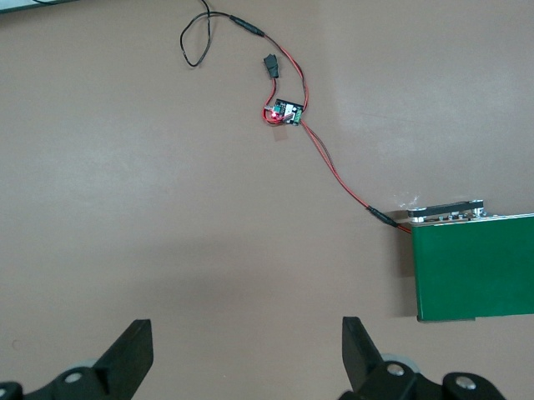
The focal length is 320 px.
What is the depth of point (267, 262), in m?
0.588
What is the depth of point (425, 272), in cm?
49.4
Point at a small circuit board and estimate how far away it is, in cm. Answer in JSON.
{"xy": [289, 112], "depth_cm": 55.1}
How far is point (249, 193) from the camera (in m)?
0.582
